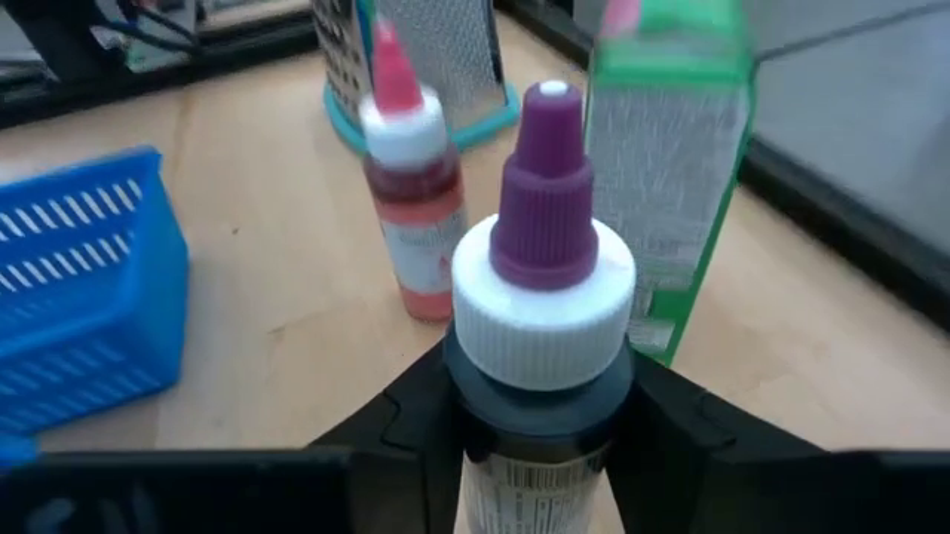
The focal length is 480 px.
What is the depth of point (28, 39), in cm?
36.4
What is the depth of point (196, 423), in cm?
19.0
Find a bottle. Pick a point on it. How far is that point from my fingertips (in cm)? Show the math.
Where the fingertips would meet: at (525, 354), depth ~ 10.9 cm
Bottle: at (410, 163), depth ~ 15.5 cm
Ahead = object depth - fingertip depth = 15.5 - 10.9 = 4.6 cm
Right of the fingertips ~ -3.3 cm
Down from the fingertips ~ -5.4 cm
Distance = sqrt(ahead**2 + right**2 + down**2) = sqrt(4.6**2 + (-3.3)**2 + (-5.4)**2) = 7.8 cm
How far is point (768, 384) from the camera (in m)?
0.18
